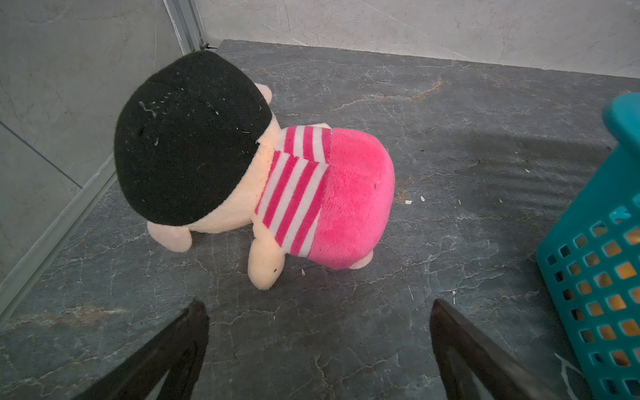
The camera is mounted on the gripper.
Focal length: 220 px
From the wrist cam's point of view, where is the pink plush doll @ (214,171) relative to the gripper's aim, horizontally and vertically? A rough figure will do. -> 6 cm left; 4 cm up
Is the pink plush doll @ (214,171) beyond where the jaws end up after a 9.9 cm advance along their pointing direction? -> No
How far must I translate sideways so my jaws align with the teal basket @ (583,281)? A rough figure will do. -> 15 cm right
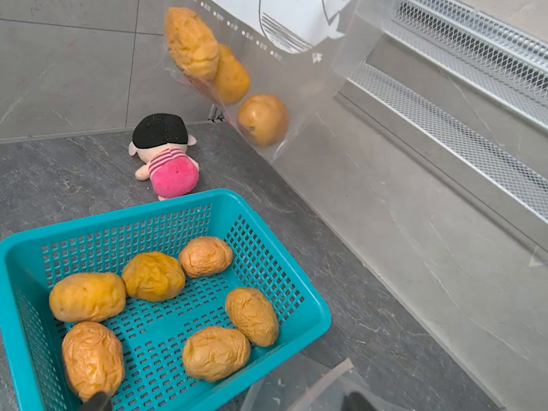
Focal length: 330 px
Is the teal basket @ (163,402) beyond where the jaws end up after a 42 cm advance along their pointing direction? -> No
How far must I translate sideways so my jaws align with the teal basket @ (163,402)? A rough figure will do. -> 9 cm left
